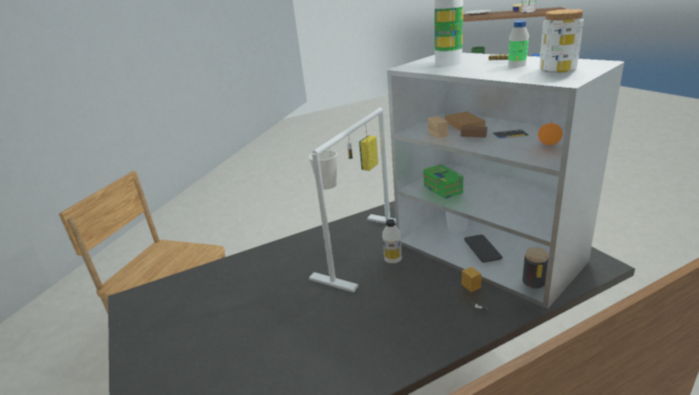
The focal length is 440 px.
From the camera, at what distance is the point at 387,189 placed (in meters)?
1.61

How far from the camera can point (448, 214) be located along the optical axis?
152.2cm

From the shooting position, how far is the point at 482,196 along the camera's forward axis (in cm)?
135.5

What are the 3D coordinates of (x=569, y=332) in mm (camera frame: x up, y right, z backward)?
(-256, 417, -841)

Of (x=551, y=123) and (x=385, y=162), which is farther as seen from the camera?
(x=385, y=162)

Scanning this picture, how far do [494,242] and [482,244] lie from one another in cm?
5.1

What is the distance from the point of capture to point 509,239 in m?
1.47

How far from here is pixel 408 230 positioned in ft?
5.08

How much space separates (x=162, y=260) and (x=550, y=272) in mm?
1712

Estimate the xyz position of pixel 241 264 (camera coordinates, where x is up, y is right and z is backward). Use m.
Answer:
(-0.230, -0.368, -1.520)

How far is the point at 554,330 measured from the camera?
2.10 meters

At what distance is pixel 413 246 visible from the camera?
149.2 cm

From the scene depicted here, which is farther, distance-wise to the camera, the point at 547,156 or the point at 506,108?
the point at 506,108

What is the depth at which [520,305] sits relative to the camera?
1.21 metres

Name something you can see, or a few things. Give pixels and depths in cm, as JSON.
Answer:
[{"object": "card", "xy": [510, 133], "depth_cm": 126.3}, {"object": "phone", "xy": [483, 248], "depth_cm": 142.6}, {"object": "block", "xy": [473, 132], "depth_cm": 126.2}, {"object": "bottle", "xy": [518, 45], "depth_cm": 112.5}]

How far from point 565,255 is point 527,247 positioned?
24.9 centimetres

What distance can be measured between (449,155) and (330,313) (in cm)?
70.8

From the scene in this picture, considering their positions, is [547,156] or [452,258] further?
[452,258]
